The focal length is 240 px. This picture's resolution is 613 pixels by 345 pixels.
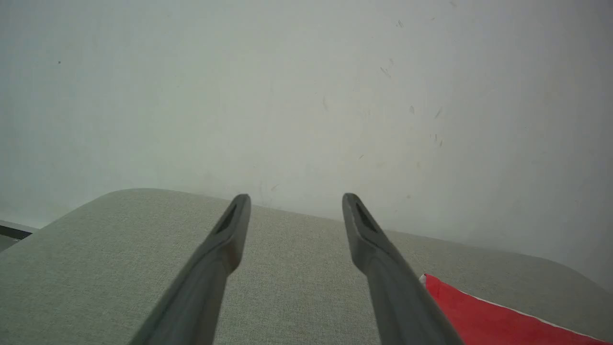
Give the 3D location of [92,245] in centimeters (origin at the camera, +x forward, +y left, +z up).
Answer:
(30.8, 28.7, -10.7)

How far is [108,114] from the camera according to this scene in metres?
0.583

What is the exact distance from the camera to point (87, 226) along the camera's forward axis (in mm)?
346

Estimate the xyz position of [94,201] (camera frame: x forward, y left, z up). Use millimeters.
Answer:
(438, 403, -68)

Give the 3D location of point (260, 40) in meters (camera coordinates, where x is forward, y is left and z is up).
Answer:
(0.513, 0.098, 0.275)

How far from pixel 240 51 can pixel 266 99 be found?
119 millimetres

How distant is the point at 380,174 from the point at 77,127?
2.619ft

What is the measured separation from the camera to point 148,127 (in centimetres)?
58.9

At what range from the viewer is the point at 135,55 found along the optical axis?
534 mm

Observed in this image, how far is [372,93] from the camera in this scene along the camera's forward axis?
54.0cm

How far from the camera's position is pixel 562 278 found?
44.7 cm

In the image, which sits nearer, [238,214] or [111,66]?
[238,214]

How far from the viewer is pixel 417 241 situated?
0.472 meters

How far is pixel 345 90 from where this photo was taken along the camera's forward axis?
1.770 ft

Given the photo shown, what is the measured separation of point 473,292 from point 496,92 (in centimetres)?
44.2

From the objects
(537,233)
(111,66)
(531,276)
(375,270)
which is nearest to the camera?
(375,270)

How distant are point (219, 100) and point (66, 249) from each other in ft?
1.281

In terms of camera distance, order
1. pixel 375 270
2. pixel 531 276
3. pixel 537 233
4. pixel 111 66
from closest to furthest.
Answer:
pixel 375 270, pixel 531 276, pixel 111 66, pixel 537 233

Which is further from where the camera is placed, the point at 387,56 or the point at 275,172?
the point at 275,172

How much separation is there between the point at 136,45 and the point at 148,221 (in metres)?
0.417

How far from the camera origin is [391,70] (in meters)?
0.521

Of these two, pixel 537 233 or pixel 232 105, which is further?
pixel 537 233

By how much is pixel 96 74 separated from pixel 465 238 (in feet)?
3.466
